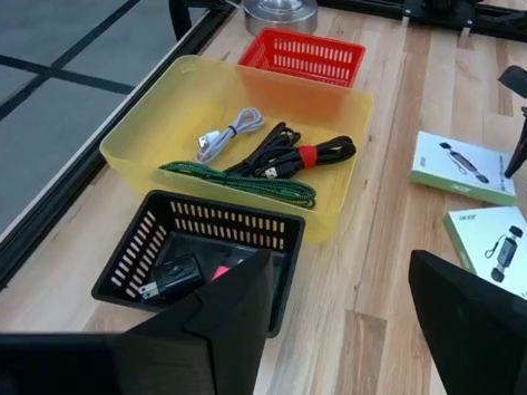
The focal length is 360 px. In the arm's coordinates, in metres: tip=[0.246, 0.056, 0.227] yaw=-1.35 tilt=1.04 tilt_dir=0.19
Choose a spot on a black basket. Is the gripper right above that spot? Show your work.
Black basket: at (221, 215)
Going straight down, the gripper lands: below the picture
Gap right in the picture ≈ -0.088 m
Gap up in the picture ≈ 0.157 m
Picture right, in the arm's axes = (cos(yaw), sin(yaw)) = (cos(-1.35), sin(-1.35)) = (0.219, -0.976)
Picture up, in the arm's axes = (-sin(yaw), cos(yaw)) = (0.976, 0.219)
Move = gap right × picture right + gap up × picture up = -0.088 × (0.219, -0.976) + 0.157 × (0.976, 0.219) = (0.134, 0.120) m
New position = tip + move = (0.246, 0.056) + (0.134, 0.120) = (0.380, 0.176) m
Length of the move = √(0.134² + 0.120²) = 0.180 m
Lined up (within 0.02 m)? 0.180 ≥ 0.02, so no
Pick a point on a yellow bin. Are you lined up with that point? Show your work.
Yellow bin: at (143, 146)
Going straight down, the gripper lands: below the picture
Gap right in the picture ≈ -0.196 m
Gap up in the picture ≈ 0.262 m
Picture right, in the arm's axes = (cos(yaw), sin(yaw)) = (cos(-1.35), sin(-1.35)) = (0.219, -0.976)
Picture up, in the arm's axes = (-sin(yaw), cos(yaw)) = (0.976, 0.219)
Move = gap right × picture right + gap up × picture up = -0.196 × (0.219, -0.976) + 0.262 × (0.976, 0.219) = (0.213, 0.249) m
New position = tip + move = (0.246, 0.056) + (0.213, 0.249) = (0.459, 0.305) m
Length of the move = √(0.213² + 0.249²) = 0.328 m
Lined up (within 0.02 m)? 0.328 ≥ 0.02, so no
